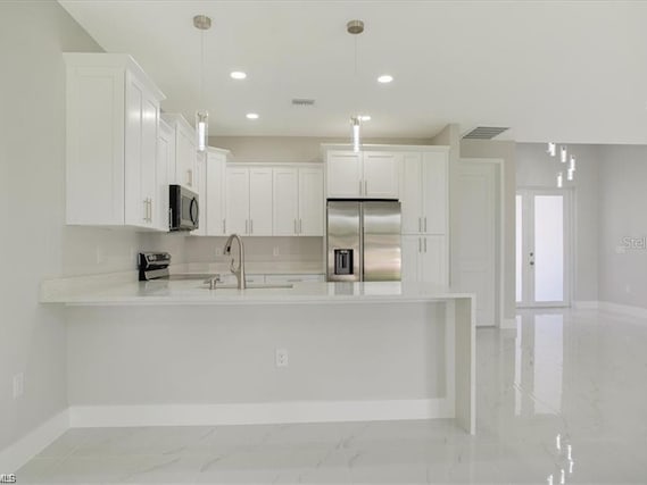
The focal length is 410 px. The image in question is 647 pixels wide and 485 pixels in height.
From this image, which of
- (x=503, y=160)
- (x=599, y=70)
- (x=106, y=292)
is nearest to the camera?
(x=106, y=292)

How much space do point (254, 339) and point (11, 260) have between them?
1.40 metres

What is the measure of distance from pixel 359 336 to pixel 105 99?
2243mm

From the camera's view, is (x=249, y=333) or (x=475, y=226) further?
(x=475, y=226)

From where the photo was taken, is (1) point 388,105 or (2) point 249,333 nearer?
(2) point 249,333

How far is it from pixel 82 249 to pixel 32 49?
1.23 m

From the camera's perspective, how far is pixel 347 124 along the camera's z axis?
16.3 feet

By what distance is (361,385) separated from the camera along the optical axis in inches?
108

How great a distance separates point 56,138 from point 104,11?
89cm

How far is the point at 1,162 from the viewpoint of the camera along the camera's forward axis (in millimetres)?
2023

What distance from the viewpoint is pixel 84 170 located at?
2577mm

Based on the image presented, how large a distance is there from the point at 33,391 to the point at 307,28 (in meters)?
2.82

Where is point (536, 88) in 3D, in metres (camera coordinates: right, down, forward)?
(2.01, -1.46, 3.83)

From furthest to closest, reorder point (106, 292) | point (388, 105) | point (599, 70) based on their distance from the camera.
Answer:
point (388, 105)
point (599, 70)
point (106, 292)

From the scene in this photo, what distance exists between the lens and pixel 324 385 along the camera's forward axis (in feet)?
8.93

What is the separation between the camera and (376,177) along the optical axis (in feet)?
16.1

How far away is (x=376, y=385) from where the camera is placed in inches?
108

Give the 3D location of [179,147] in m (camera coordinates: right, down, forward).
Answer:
(-1.41, -0.93, 3.97)

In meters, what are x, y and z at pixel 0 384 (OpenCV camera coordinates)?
(-1.61, 0.71, 2.03)

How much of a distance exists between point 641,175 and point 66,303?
317 inches

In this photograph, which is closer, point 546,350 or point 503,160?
point 546,350

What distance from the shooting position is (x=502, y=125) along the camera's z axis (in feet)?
16.4

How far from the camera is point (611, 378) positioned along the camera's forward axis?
11.9ft
